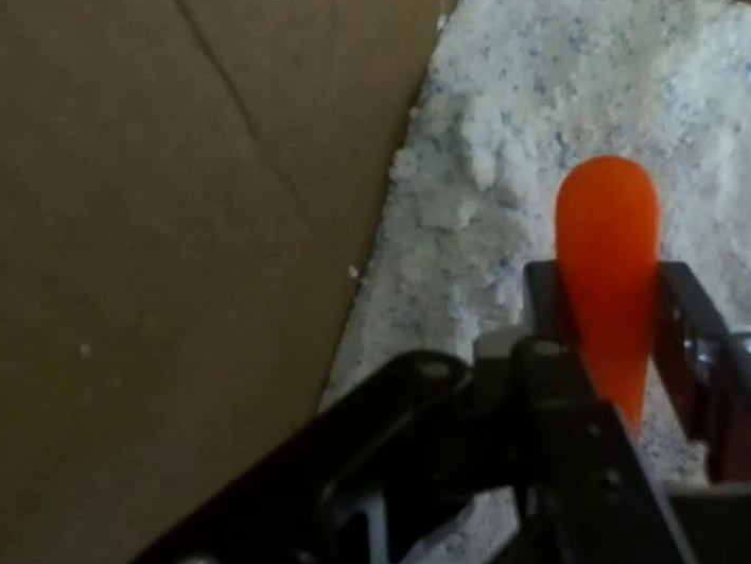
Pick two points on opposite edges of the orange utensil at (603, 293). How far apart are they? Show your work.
Actual size ≈ 1.9 cm
Edge pixels: (562, 292), (654, 296)
Apparent size = √((654 − 562)² + (296 − 292)²) = 92 px
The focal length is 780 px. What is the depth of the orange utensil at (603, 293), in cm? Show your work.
Depth = focal length × actual size ÷ apparent size = 780 × 1.9 ÷ 92 = 16.1 cm
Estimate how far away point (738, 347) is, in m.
0.127
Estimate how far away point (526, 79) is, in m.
0.183
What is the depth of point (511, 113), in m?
0.181
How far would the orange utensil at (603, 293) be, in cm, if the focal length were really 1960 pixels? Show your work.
Depth = focal length × actual size ÷ apparent size = 1960 × 1.9 ÷ 92 = 40.5 cm
